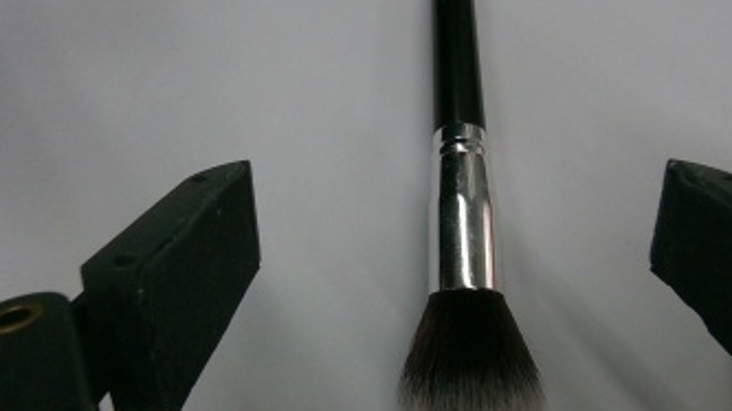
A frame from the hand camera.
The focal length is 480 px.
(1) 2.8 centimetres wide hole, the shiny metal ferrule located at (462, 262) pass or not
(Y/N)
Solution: Y
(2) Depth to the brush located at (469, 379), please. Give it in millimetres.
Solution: 106 millimetres
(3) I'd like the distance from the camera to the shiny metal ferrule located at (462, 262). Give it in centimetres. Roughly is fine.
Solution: 12 centimetres
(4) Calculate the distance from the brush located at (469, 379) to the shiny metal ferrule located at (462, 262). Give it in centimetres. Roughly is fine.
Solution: 3 centimetres
